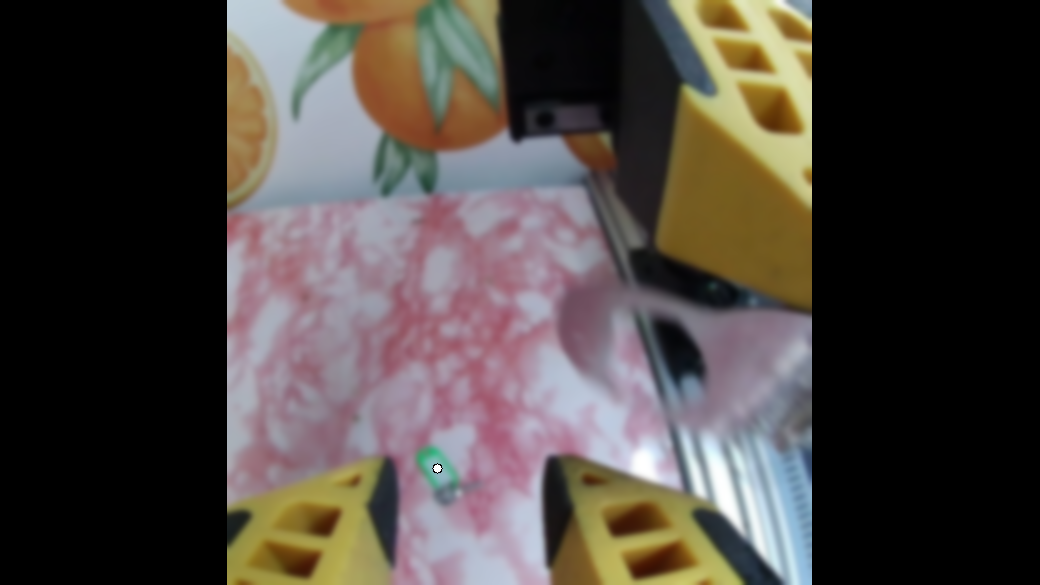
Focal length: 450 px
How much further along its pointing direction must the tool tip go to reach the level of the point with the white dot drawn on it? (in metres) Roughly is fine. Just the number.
0.17
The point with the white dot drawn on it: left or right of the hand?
left
